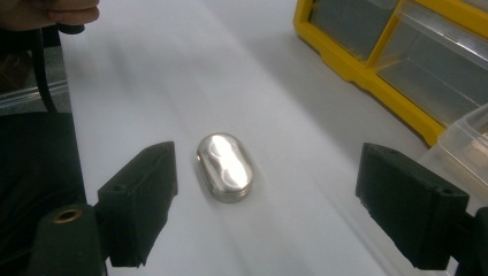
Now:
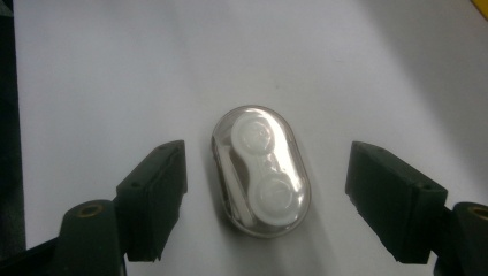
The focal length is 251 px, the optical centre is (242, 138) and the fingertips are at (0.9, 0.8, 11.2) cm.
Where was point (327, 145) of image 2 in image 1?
[265, 153]
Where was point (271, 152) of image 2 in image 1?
[231, 154]
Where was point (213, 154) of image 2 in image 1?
[199, 161]
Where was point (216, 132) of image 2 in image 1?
[199, 148]
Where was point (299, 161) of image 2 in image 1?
[248, 159]
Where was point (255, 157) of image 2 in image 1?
[222, 158]
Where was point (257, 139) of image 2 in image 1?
[222, 148]
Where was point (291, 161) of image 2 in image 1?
[242, 158]
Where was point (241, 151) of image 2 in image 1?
[214, 156]
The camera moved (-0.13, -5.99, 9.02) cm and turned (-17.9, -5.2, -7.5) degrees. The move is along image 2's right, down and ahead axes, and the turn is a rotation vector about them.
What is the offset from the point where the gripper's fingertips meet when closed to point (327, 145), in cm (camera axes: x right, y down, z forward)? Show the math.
In image 1: (265, 153)
Lens distortion: small
Without the rotation = (265, 153) rotated by (17.9, 5.2, 7.5) degrees = (292, 78)
Parallax in y = 78 - 145 = -67 px
Pixels from centre = 78 - 138 = -60 px
Depth = (focal length * move down - pixels from centre * move ahead) / parallax = (251 * (-5.99) - (-60) * 9.02) / (-67) = (-1503.49 - (-541.2)) / (-67) = -962.29 / (-67) = 14.4 cm
Right of the camera = (x - centre x) * depth / focal length = (327 - 242) * 14.4 / 251 = 4.9 cm
Down from the camera = (y - centre y) * depth / focal length = (145 - 138) * 14.4 / 251 = 0.4 cm
Offset = (right, down, depth) - fingertips = (4.9, 0.4, 14.4) - (0.9, 0.8, 11.2) = (4.0, -0.4, 3.2) cm
Between the fingers? no
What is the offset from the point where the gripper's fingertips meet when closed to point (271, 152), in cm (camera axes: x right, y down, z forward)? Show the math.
In image 1: (231, 154)
Lens distortion: small
Without the rotation = (231, 154) rotated by (17.9, 5.2, 7.5) degrees = (257, 74)
Parallax in y = 74 - 152 = -78 px
Pixels from centre = 74 - 138 = -64 px
Depth = (focal length * move down - pixels from centre * move ahead) / parallax = (251 * (-5.99) - (-64) * 9.02) / (-78) = (-1503.49 - (-577.28)) / (-78) = -926.21 / (-78) = 11.9 cm
Right of the camera = (x - centre x) * depth / focal length = (271 - 242) * 11.9 / 251 = 1.4 cm
Down from the camera = (y - centre y) * depth / focal length = (152 - 138) * 11.9 / 251 = 0.7 cm
Offset = (right, down, depth) - fingertips = (1.4, 0.7, 11.9) - (0.9, 0.8, 11.2) = (0.5, -0.1, 0.7) cm
Between the fingers? maybe
